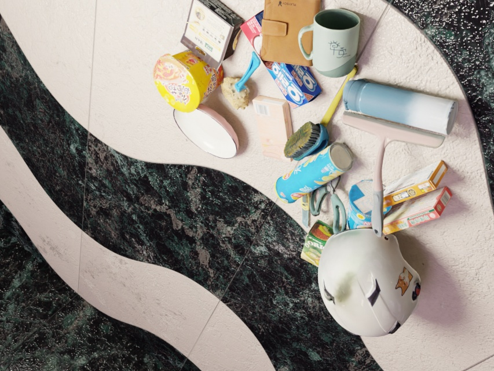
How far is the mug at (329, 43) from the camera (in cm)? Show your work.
Edges: (329, 9), (330, 77)
Actual size across the view ≈ 12.8 cm
Size in the image = √((330 − 329)² + (77 − 9)²) = 68 px
Focal length ≈ 530 px
Distance = focal length × actual size ÷ size in the image = 530 × 12.8 ÷ 68 = 99.8 cm
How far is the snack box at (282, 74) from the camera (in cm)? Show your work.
Edges: (252, 16), (309, 101)
Actual size across the view ≈ 21.4 cm
Size in the image = √((309 − 252)² + (101 − 16)²) = 102 px
Distance = focal length × actual size ÷ size in the image = 530 × 21.4 ÷ 102 = 111.2 cm
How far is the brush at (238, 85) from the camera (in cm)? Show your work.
Edges: (253, 51), (235, 109)
Actual size across the view ≈ 13.1 cm
Size in the image = √((253 − 235)² + (109 − 51)²) = 61 px
Distance = focal length × actual size ÷ size in the image = 530 × 13.1 ÷ 61 = 113.8 cm
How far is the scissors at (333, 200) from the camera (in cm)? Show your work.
Edges: (327, 183), (336, 233)
Actual size across the view ≈ 12.3 cm
Size in the image = √((336 − 327)² + (233 − 183)²) = 51 px
Distance = focal length × actual size ÷ size in the image = 530 × 12.3 ÷ 51 = 127.8 cm
